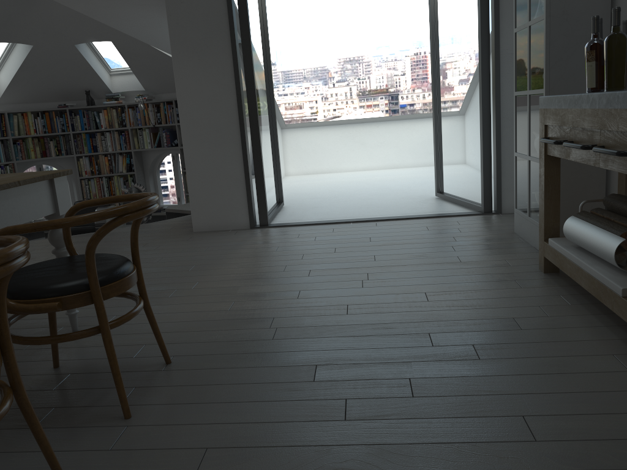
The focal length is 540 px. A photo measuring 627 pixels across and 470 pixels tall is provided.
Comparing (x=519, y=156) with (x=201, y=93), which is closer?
(x=519, y=156)

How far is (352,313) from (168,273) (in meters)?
1.51

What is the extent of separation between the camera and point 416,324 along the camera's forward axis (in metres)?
2.45

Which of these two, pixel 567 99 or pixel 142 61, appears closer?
pixel 567 99

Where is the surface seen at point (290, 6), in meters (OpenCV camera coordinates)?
(-0.89, -8.22, 20.99)

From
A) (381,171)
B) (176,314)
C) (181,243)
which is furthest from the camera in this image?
(381,171)

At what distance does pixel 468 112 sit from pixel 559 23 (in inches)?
761

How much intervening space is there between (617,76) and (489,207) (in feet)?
7.89

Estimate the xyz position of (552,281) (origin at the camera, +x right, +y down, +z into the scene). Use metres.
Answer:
(1.27, 0.33, 2.87)

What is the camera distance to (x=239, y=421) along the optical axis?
5.84ft

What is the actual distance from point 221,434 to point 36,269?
0.92 metres

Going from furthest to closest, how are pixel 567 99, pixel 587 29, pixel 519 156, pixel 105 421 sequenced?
pixel 519 156
pixel 587 29
pixel 567 99
pixel 105 421

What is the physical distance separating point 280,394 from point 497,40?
3.56 meters

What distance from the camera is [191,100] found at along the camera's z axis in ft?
15.3

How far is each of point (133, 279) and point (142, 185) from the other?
787cm

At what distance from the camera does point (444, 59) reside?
27493 millimetres

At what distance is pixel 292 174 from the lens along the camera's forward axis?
8691 millimetres

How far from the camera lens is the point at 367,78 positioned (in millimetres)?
20747

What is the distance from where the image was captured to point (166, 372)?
7.15 ft

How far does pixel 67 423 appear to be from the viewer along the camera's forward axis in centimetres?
185

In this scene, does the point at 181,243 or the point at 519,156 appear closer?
the point at 519,156

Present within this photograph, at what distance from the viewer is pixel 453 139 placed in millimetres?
21605

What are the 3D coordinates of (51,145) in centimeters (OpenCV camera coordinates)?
(-430, -120, 891)
